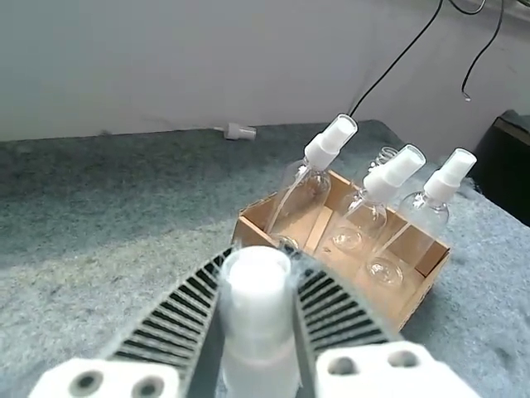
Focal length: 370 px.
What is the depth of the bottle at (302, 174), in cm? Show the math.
Actual size ~ 3.9 cm
Endpoints: (286, 167), (329, 186)
Size in the image = sqrt((329 - 286)**2 + (186 - 167)**2) = 47 px
Distance = focal length * actual size / size in the image = 370 * 3.9 / 47 = 30.7 cm
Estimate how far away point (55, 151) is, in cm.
38.3
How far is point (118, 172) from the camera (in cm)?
38.3
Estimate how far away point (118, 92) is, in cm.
41.2
